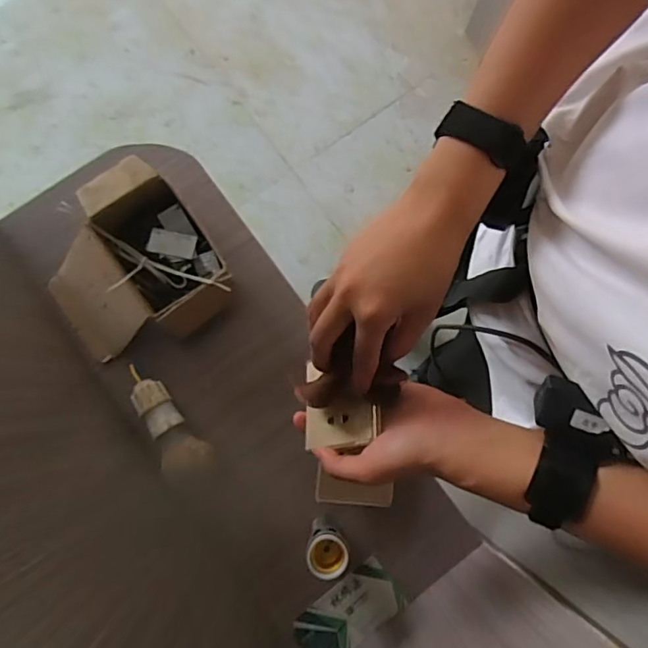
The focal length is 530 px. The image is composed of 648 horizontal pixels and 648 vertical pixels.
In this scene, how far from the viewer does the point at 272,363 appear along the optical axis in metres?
0.621

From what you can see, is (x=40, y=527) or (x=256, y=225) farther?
(x=256, y=225)

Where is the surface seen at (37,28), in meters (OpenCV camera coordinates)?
(-0.914, -0.943, 1.678)

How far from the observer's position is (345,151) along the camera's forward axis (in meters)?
1.551

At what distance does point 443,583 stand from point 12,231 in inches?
25.12

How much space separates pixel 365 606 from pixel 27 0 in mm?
1984

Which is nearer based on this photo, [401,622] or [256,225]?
[401,622]

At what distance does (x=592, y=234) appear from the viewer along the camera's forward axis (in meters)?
0.323

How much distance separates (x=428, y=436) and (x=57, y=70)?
1728mm

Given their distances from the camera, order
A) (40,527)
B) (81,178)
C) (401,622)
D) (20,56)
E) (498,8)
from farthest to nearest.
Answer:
(20,56), (498,8), (81,178), (401,622), (40,527)

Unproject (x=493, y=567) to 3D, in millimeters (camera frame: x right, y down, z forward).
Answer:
(169, 243, 523)

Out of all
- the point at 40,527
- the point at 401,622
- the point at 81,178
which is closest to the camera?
the point at 40,527

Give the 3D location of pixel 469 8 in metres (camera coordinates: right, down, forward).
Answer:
(0.470, -1.017, 1.693)

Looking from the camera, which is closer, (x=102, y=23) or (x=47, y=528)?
(x=47, y=528)

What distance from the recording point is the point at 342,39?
5.425ft

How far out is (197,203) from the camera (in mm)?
656

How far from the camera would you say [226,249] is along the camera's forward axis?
61.9 centimetres

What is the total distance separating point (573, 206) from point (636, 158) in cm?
5.1

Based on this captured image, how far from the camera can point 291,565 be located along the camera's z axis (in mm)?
583

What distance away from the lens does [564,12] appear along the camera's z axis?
33.4 centimetres

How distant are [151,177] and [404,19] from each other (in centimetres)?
146.6

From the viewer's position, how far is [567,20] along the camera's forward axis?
1.102ft

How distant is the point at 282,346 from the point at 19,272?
1.055ft
